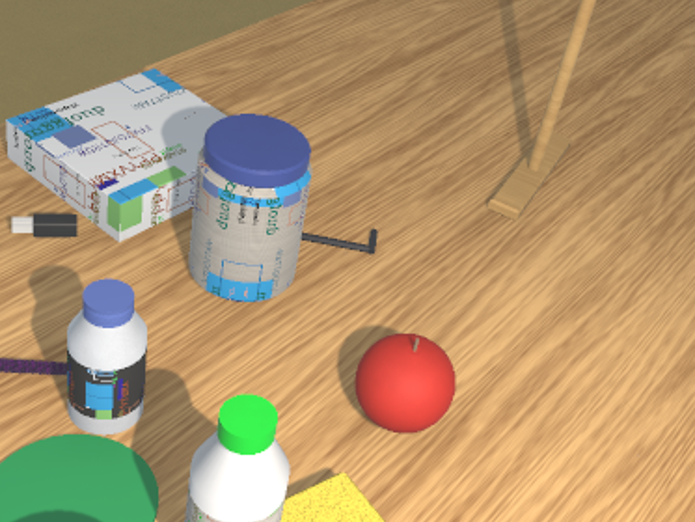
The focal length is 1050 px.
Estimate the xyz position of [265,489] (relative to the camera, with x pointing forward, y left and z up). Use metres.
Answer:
(0.556, 0.042, -0.119)

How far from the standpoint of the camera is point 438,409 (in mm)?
706

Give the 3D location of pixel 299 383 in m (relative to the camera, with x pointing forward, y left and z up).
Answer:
(0.758, 0.034, -0.087)

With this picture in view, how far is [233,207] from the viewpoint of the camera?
2.464 feet

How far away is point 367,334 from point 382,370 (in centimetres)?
10.8

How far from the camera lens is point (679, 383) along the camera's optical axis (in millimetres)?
821

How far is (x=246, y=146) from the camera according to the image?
0.756m

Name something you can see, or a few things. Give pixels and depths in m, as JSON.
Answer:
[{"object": "coaster", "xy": [66, 500], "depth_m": 0.650}, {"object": "plug", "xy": [47, 224], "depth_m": 0.827}, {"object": "bolt", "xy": [30, 366], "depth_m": 0.718}]

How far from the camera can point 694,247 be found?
3.183 ft

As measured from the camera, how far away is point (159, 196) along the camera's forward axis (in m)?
0.851

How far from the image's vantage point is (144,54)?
2.382m

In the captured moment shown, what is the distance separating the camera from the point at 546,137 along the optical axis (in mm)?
978
